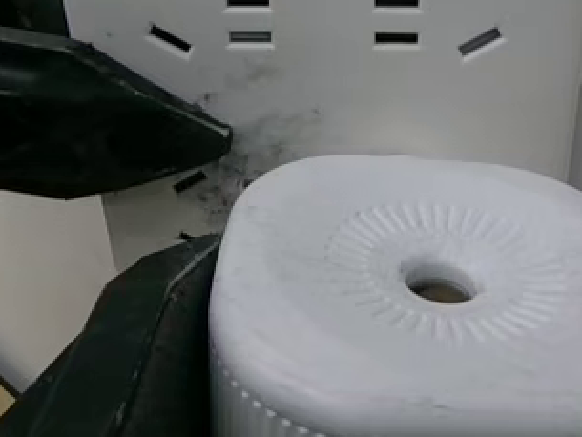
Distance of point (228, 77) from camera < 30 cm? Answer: Yes.
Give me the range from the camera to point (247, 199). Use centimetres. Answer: About 10.4 cm.
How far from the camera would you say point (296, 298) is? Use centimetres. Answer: About 8.2 cm.
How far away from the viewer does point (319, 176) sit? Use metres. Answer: About 0.108 m.
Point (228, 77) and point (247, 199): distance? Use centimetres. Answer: About 3.3 cm.
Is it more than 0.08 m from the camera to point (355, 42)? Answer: Yes.
